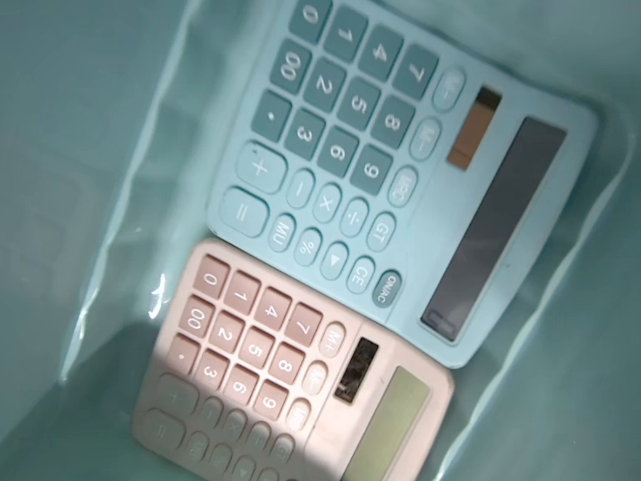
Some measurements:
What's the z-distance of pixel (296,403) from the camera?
20.7 cm
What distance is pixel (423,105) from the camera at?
18.3 cm
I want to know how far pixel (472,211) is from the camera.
18.3 cm
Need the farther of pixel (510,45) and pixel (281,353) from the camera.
pixel (281,353)
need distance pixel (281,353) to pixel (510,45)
16.3 cm
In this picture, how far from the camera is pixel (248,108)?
19.6 cm
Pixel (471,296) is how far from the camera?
18.5 cm
